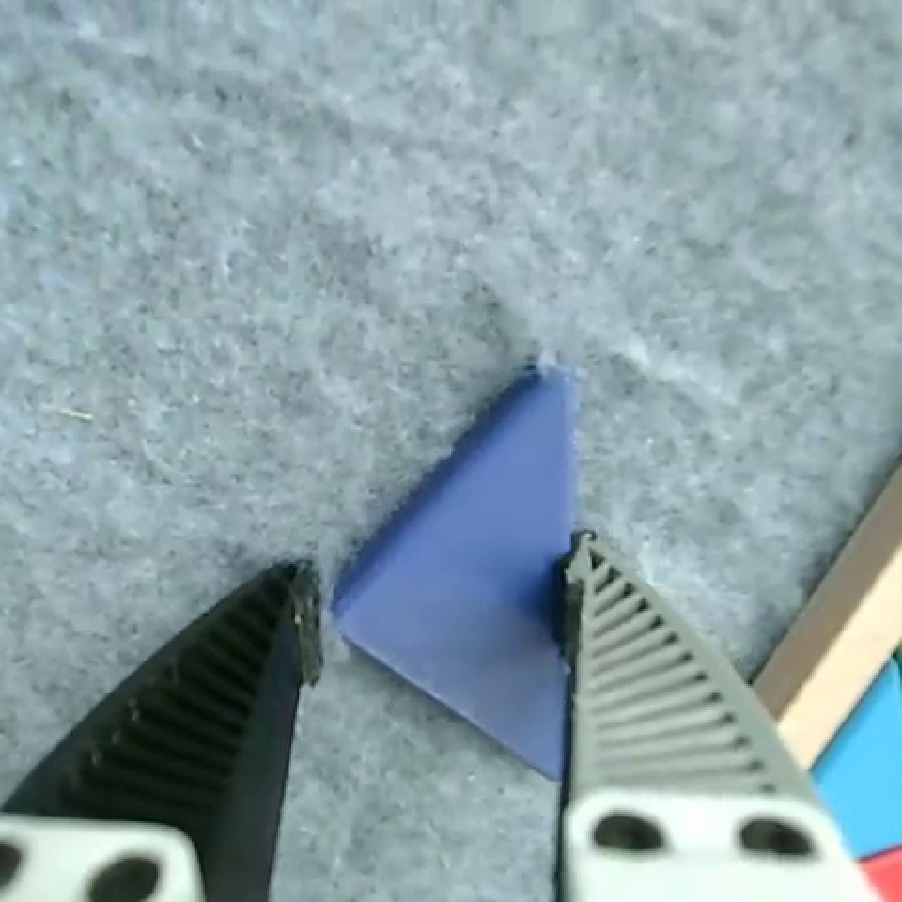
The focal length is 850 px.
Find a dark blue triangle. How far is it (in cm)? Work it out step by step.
Pixel: (451, 600)
Opposite edges: (352, 565), (558, 574)
Size in the image = √((558 - 352)² + (574 - 565)²) = 206 px
Actual size ≈ 2.8 cm
Depth = focal length × actual size / size in the image = 850 × 2.8 / 206 = 11.6 cm
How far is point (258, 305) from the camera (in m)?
0.11
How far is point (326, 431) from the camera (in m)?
0.11
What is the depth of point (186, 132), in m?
0.10
